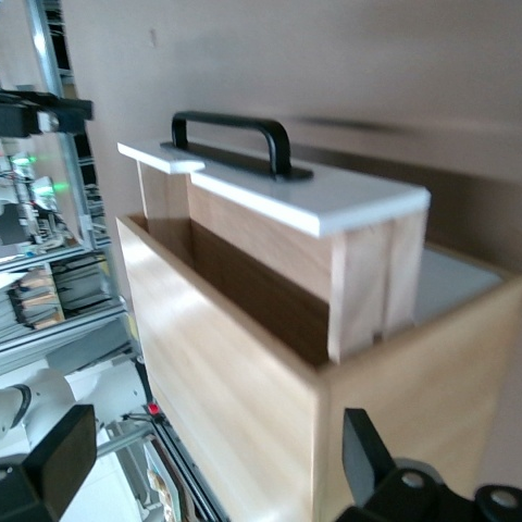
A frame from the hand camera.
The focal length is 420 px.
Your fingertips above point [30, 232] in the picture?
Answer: No.
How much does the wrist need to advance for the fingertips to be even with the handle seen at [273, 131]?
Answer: 11.5 cm.
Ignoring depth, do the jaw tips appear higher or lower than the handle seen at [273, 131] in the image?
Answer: Lower.
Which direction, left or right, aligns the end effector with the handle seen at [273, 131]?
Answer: Right.
